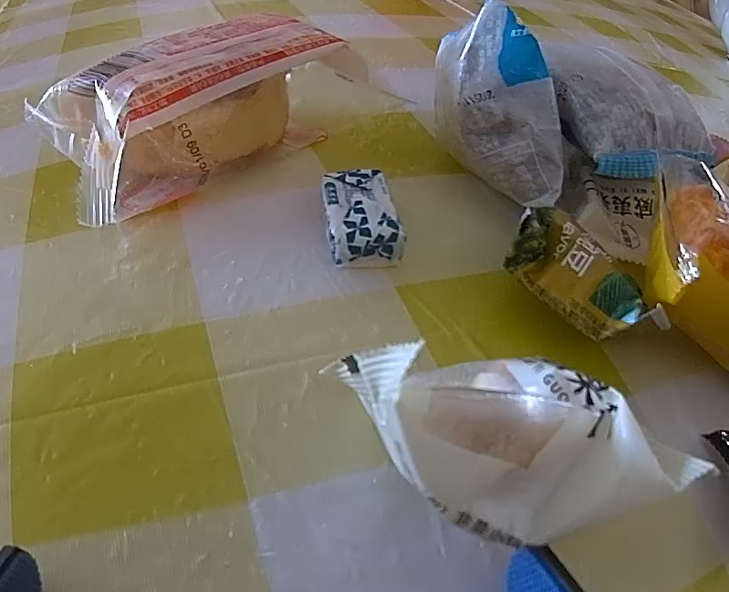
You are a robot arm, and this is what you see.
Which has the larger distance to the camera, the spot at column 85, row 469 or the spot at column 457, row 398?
The spot at column 85, row 469.
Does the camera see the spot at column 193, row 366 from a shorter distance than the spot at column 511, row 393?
No.
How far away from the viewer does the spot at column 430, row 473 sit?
Approximately 88 mm.
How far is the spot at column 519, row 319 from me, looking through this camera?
Approximately 167 mm.
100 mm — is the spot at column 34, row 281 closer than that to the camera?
No.
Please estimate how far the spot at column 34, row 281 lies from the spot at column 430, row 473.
Approximately 139 mm.
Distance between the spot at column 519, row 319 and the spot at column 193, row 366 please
Approximately 96 mm.
